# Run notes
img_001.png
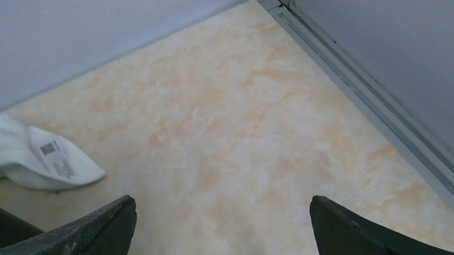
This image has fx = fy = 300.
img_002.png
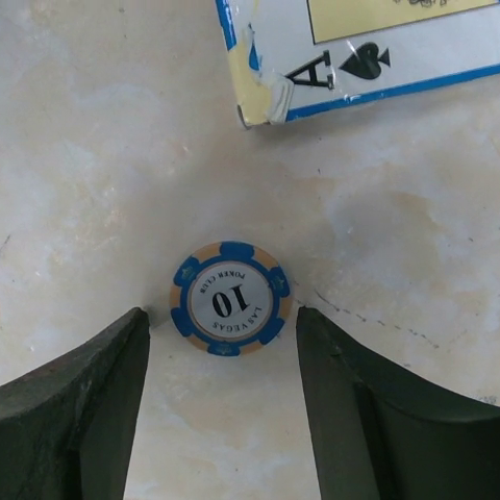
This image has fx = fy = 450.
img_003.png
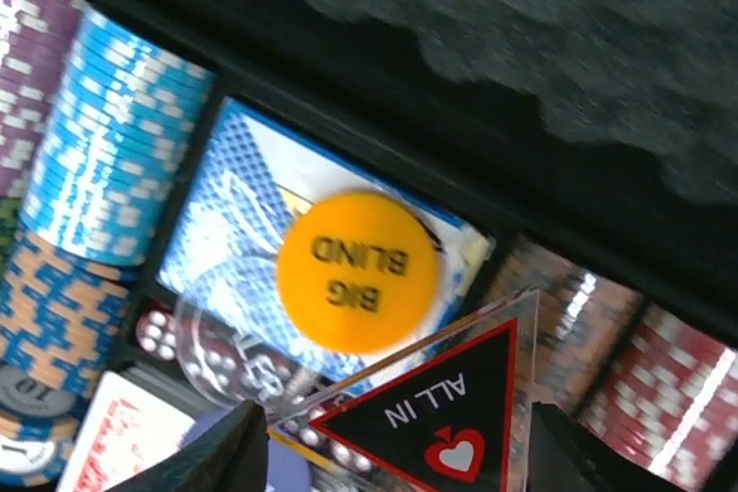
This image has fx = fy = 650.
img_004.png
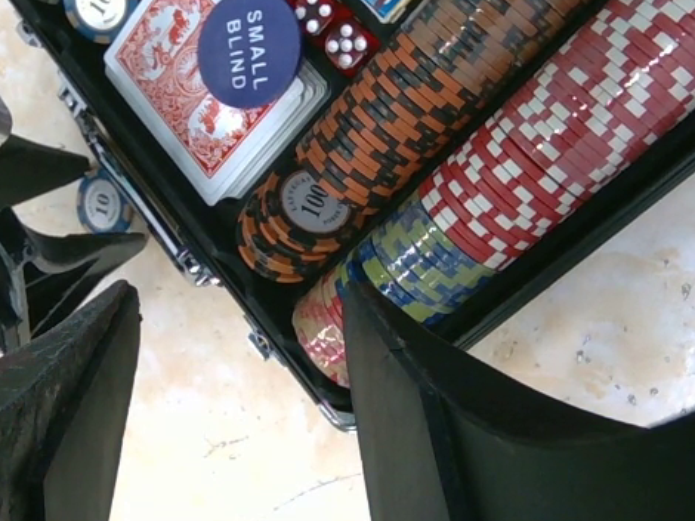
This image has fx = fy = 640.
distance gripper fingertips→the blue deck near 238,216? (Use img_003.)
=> 3.7 in.
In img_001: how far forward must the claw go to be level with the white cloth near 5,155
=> 5.0 in.
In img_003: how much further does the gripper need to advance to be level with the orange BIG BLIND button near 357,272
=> 2.2 in.
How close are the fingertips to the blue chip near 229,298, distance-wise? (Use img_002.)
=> 0.2 in.
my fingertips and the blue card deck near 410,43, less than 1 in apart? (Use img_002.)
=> No.
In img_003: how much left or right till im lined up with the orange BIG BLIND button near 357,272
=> 0.6 in to the left.
